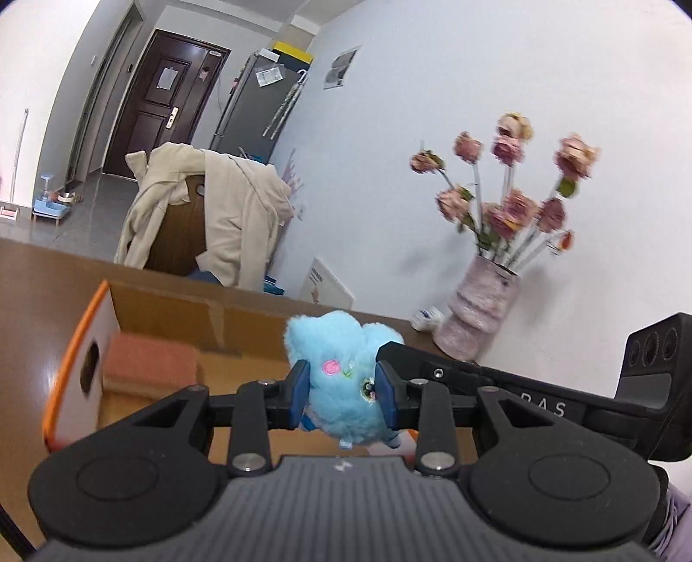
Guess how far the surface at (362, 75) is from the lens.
about 160.7 centimetres
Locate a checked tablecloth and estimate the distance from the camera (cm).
not in the image
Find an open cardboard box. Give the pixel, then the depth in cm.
(172, 311), 35.0 centimetres
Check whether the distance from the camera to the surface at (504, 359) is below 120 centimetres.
yep
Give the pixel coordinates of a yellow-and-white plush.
no yellow-and-white plush in view
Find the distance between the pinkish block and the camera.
about 28.1 centimetres
